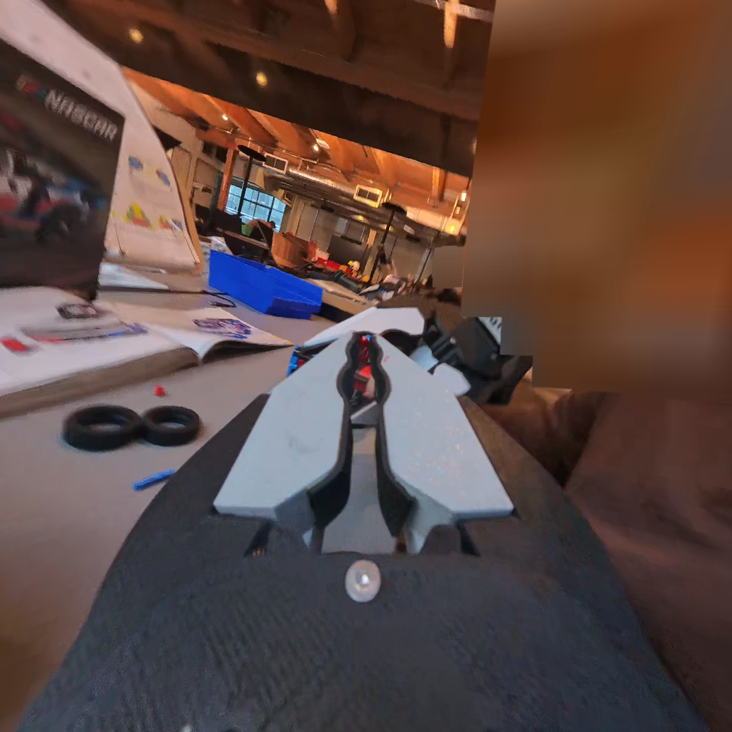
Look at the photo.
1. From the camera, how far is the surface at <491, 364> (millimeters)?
236 mm
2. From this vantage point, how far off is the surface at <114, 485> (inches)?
7.7 in
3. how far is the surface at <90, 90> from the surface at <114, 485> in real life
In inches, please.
29.4 in
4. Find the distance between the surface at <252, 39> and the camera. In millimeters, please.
3966 mm
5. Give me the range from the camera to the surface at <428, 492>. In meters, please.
0.067 m
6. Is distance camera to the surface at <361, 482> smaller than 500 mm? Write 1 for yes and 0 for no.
1
